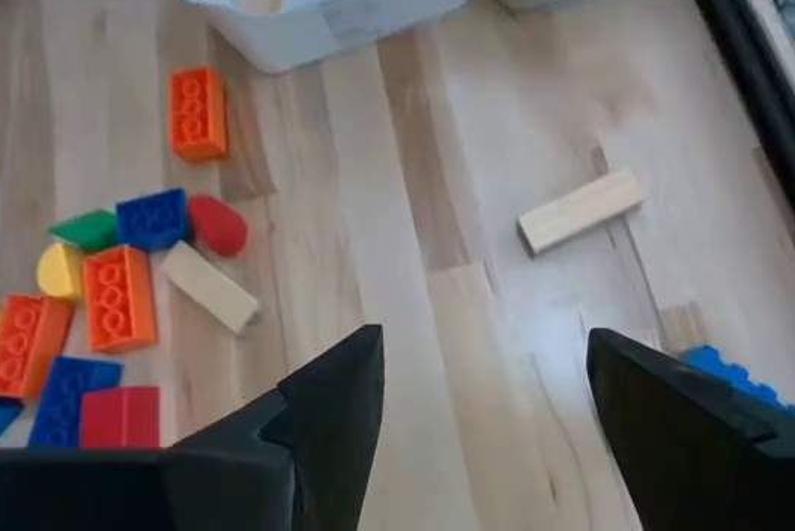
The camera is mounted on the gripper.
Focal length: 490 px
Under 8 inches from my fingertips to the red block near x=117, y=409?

no

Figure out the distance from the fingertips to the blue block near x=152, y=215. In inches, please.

12.0 inches, roughly.

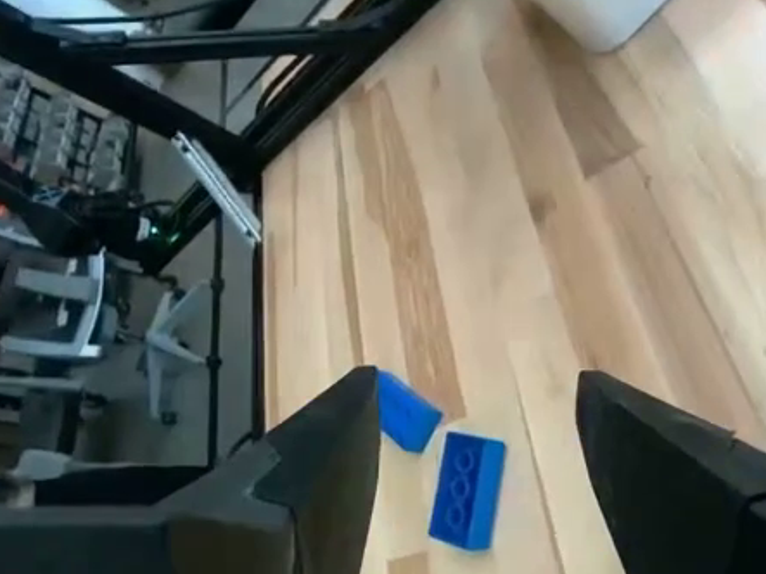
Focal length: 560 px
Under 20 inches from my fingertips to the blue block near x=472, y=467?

yes

